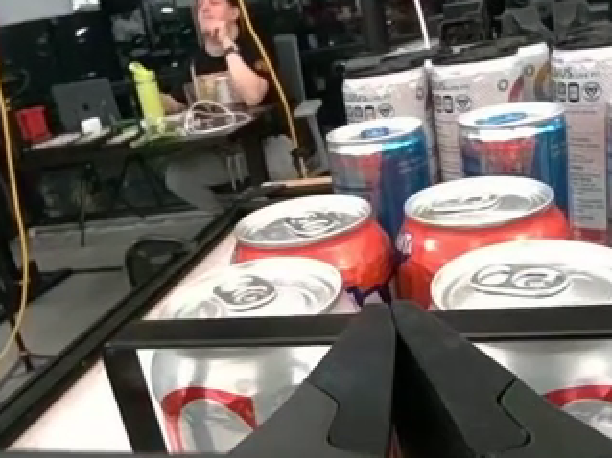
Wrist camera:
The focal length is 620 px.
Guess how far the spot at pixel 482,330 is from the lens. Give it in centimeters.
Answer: The depth is 12.6 cm.
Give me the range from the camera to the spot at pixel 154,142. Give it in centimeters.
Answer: Approximately 227.3 cm.
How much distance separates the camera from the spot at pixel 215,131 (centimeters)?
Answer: Its depth is about 226.9 cm.
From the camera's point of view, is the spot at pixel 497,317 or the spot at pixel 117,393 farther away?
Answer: The spot at pixel 117,393 is further.
